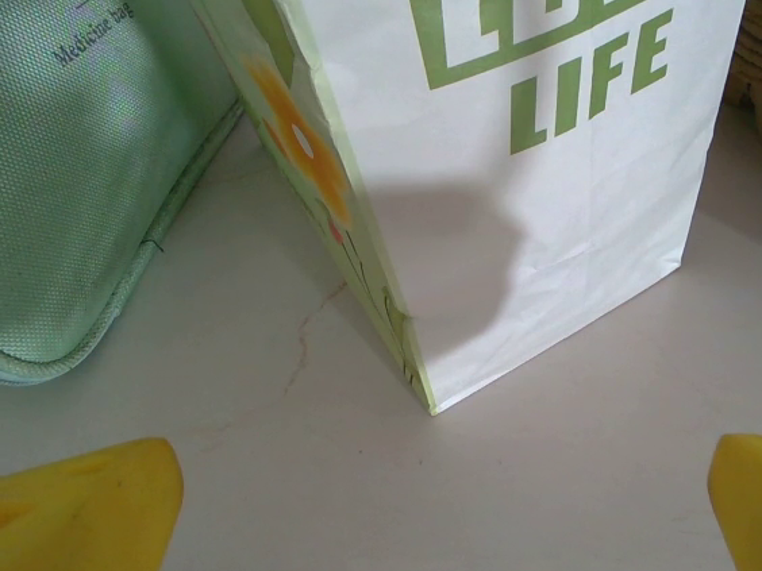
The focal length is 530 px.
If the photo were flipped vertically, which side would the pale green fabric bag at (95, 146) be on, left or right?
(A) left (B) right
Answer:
A
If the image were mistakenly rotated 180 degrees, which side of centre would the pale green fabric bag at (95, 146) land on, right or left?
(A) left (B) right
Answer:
B
